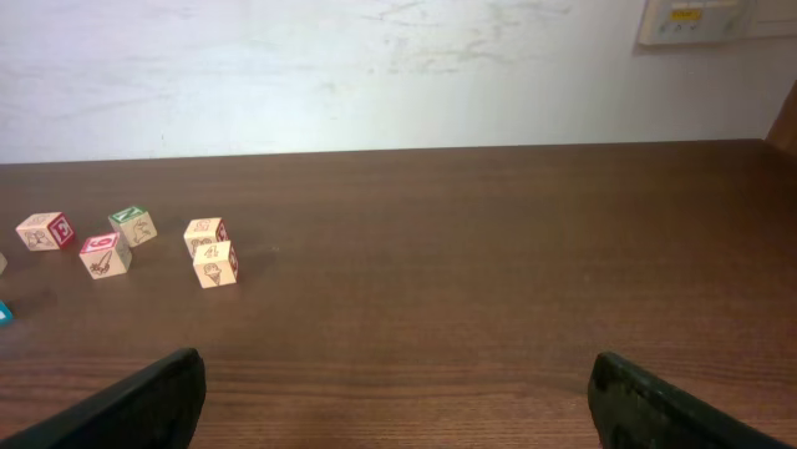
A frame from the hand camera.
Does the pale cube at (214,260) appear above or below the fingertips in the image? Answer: above
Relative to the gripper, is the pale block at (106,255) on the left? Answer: yes
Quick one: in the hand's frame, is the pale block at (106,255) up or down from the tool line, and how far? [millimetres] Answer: down by 113 millimetres
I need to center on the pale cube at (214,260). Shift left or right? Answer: left
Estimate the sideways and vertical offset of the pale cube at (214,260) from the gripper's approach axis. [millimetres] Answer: left by 162 millimetres, then down by 108 millimetres
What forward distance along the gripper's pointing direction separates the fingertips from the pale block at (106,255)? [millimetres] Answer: 258 millimetres
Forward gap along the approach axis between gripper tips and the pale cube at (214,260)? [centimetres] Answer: 24.0 centimetres
